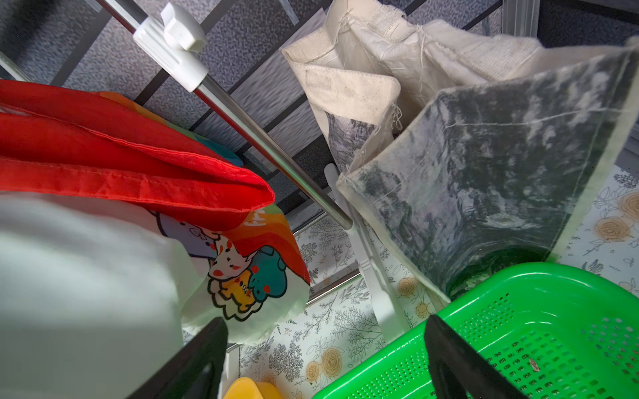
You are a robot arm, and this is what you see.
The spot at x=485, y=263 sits 11.4 inches from the camera.
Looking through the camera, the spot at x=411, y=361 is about 10.7 inches away.
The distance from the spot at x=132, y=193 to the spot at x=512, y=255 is 15.7 inches.
